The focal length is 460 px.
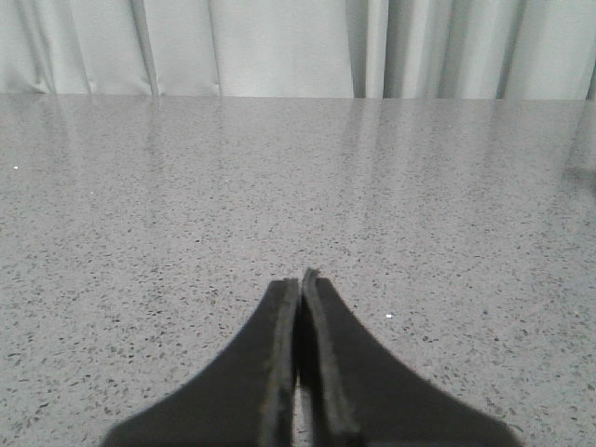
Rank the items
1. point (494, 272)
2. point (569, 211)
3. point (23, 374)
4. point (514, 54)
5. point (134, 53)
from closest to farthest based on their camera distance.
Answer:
point (23, 374) < point (494, 272) < point (569, 211) < point (134, 53) < point (514, 54)

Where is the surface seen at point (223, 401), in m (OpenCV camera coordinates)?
(-0.010, 0.028, 0.064)

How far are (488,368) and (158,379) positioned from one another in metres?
0.14

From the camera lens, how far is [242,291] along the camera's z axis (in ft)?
0.81

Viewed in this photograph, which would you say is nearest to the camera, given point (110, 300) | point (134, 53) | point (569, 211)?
point (110, 300)

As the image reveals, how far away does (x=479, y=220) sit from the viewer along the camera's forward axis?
329mm

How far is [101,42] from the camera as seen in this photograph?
625 millimetres

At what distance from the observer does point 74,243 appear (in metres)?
0.29

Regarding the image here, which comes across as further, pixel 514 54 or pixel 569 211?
pixel 514 54

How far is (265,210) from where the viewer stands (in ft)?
1.10

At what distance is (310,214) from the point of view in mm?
332

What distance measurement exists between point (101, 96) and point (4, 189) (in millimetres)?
326

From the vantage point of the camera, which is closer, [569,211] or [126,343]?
[126,343]

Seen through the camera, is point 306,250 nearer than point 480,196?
Yes

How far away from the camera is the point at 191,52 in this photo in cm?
63.4

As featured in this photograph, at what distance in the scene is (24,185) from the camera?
369 mm

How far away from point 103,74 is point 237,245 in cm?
47.4

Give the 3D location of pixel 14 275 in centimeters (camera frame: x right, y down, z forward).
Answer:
(-16.0, 4.1, 25.9)

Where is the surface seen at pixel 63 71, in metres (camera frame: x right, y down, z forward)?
(-0.332, -0.186, 0.650)

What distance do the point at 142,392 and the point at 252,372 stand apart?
13.7 cm

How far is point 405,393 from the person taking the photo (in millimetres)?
67

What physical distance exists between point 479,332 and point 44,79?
67.0 cm
